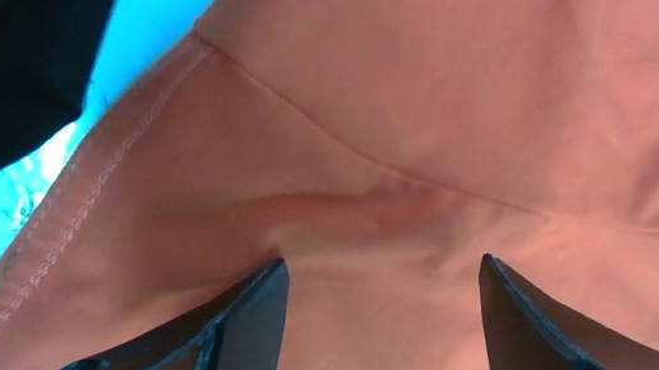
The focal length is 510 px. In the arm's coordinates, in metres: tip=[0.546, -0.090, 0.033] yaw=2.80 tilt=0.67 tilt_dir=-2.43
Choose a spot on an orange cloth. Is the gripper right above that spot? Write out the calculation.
Orange cloth: pixel (543, 83)
Going straight down, the gripper lands at: (370, 260)
Error right in the image ≈ 0.061 m
Error up in the image ≈ 0.052 m
Image right, in the arm's axes = (cos(yaw), sin(yaw)) = (cos(2.80), sin(2.80)) = (-0.942, 0.335)
Image up, in the arm's axes = (-sin(yaw), cos(yaw)) = (-0.335, -0.942)
Move = error right × image right + error up × image up = 0.061 × (-0.942, 0.335) + 0.052 × (-0.335, -0.942) = (-0.075, -0.029) m
New position = tip + move = (0.546, -0.090) + (-0.075, -0.029) = (0.471, -0.119) m
Distance to move = √((-0.075)² + (-0.029)²) = 0.080 m
Lined up (within 0.02 m)? 0.080 ≥ 0.02, so no
